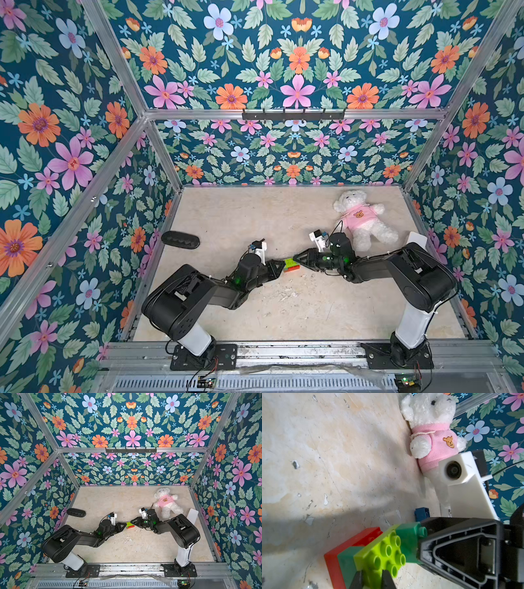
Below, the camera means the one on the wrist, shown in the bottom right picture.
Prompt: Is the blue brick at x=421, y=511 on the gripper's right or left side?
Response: Right, as far as I can tell.

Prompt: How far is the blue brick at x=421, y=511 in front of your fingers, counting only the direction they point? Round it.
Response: About 17 centimetres, forward only.

